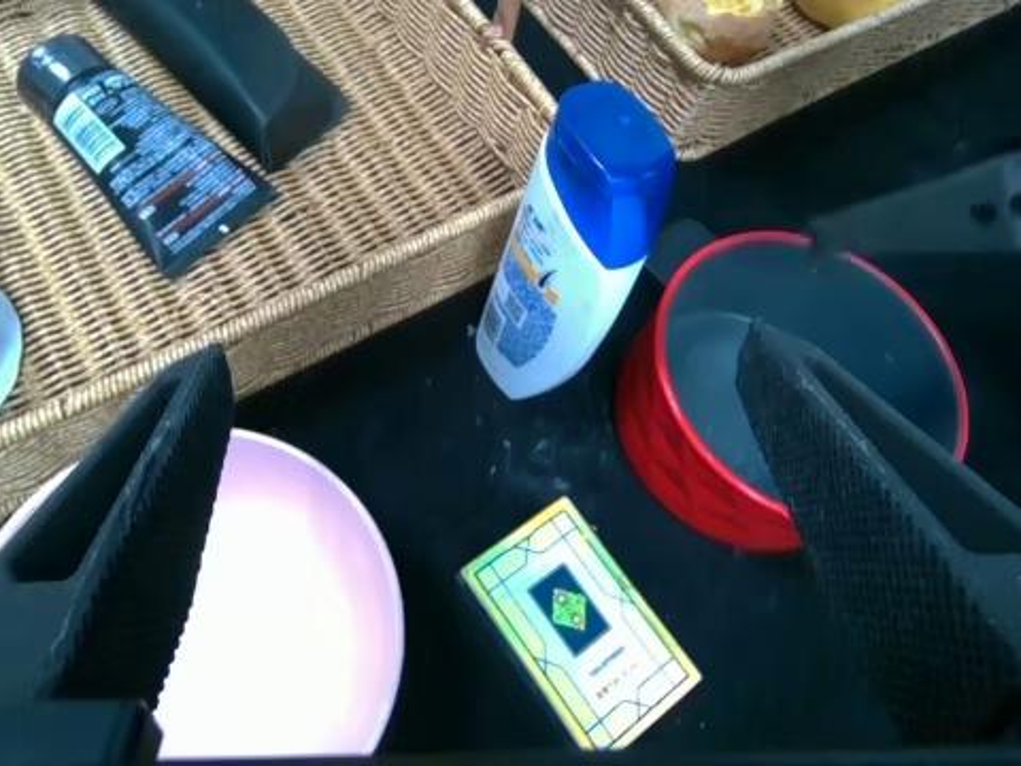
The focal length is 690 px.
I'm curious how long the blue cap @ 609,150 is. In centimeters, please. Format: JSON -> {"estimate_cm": 5.7}
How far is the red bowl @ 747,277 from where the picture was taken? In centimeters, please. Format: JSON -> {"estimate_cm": 35.8}
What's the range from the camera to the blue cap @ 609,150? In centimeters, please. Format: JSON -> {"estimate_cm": 21.5}
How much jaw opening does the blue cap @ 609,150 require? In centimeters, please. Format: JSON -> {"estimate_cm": 3.7}
